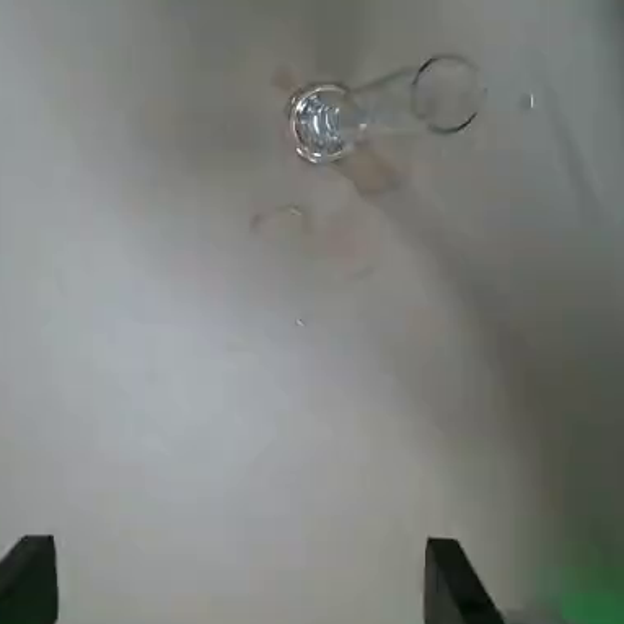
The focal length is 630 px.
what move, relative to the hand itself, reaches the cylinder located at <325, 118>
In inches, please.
Right by 1.5 inches, up by 7.0 inches, forward by 13.6 inches

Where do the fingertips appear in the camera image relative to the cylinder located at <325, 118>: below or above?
Below

